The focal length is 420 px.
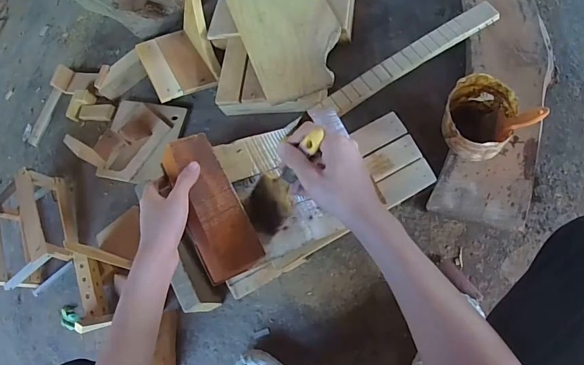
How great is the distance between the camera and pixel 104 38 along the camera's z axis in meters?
1.11

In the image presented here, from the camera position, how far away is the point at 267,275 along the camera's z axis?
761 millimetres

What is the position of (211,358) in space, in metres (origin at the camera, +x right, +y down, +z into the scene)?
(-0.171, 0.349, 0.779)

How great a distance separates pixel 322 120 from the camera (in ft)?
2.32

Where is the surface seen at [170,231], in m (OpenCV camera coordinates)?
(-0.145, 0.054, 0.478)

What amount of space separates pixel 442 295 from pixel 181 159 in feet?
1.22

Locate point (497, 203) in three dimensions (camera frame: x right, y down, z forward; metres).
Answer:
(0.350, 0.025, 0.655)

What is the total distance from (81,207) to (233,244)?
0.63 metres

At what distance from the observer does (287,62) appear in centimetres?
78.7

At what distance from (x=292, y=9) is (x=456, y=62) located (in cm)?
35.4

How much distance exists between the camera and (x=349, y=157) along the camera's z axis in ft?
1.50

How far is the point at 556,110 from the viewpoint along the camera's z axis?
2.428 ft

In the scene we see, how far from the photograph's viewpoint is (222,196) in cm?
55.1

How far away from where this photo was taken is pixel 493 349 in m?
0.32

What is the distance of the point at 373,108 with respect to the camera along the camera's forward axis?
2.656 feet
